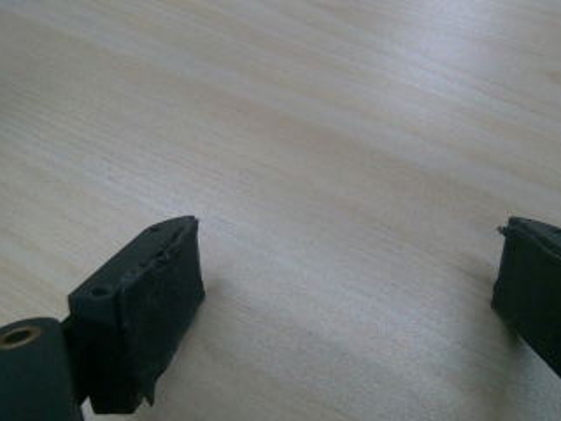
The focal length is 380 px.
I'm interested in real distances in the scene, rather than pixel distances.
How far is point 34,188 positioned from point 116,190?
0.087ft

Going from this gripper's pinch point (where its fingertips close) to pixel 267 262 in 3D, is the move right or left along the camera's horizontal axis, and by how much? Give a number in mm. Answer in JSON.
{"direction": "left", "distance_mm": 22}

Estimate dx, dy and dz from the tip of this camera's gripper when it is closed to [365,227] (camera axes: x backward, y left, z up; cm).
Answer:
(-0.1, -0.7, 0.1)

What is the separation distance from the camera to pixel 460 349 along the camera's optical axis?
0.09 meters

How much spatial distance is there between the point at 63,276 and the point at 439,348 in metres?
0.10

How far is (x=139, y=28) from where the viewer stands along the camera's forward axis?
0.535 ft

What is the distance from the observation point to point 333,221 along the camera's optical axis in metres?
0.11

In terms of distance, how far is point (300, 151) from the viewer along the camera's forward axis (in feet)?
0.42

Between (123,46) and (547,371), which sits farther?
(123,46)

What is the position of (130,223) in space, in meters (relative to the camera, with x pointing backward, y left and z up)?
(-0.118, 0.045, -0.004)

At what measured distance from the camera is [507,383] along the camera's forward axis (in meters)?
0.09

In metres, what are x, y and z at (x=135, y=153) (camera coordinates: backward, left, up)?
(-0.131, 0.048, 0.019)

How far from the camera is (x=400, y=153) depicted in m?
0.12

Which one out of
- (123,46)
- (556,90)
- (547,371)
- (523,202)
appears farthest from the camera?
(123,46)

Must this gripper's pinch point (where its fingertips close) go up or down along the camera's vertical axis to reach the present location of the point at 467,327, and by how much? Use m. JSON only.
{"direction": "down", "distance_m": 0.024}

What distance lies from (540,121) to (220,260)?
120mm

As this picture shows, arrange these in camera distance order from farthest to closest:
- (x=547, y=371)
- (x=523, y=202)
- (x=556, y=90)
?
(x=556, y=90), (x=523, y=202), (x=547, y=371)

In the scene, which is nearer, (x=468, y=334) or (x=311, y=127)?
(x=468, y=334)

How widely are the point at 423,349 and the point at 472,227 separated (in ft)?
0.13

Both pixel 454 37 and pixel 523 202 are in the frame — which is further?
pixel 454 37

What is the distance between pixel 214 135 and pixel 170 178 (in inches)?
0.82

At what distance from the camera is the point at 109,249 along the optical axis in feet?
0.38

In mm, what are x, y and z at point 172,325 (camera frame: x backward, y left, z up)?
(-77, 21, -23)

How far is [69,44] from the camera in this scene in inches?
6.32

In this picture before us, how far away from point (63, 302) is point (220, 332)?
44mm

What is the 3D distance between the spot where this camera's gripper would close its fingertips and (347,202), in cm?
1.1

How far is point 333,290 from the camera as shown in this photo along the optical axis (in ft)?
0.34
